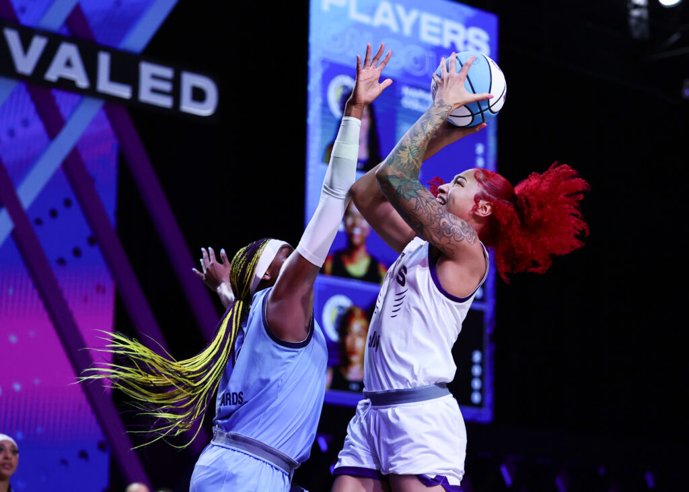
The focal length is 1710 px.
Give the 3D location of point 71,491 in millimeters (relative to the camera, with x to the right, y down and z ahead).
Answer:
(-1834, 1651, 11477)

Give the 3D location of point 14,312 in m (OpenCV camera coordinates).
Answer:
(-2.23, 0.45, 11.56)

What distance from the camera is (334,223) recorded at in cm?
554

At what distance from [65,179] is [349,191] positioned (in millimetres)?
6119

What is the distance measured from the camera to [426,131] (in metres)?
5.80

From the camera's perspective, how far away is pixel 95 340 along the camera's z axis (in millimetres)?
11937

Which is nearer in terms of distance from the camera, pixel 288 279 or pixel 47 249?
pixel 288 279

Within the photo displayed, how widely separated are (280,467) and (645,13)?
12.7 m

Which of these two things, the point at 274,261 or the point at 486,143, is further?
the point at 486,143

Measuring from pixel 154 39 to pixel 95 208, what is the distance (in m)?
1.62

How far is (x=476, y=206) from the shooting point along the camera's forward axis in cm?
616

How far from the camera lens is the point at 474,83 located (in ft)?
20.4

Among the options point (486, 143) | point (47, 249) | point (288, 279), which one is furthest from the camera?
point (486, 143)

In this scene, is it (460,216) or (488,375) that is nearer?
(460,216)

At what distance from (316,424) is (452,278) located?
76cm

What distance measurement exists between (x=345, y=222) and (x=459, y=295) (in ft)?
23.6

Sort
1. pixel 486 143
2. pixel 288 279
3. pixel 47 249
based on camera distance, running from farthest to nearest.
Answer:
pixel 486 143 > pixel 47 249 > pixel 288 279

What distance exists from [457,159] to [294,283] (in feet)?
28.8

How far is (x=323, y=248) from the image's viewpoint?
5410mm

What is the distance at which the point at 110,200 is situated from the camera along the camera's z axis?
40.9ft

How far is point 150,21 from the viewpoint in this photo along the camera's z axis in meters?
13.1

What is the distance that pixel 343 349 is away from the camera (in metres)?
12.8

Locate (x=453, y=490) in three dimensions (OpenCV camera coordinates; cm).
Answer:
(35, 79, 549)
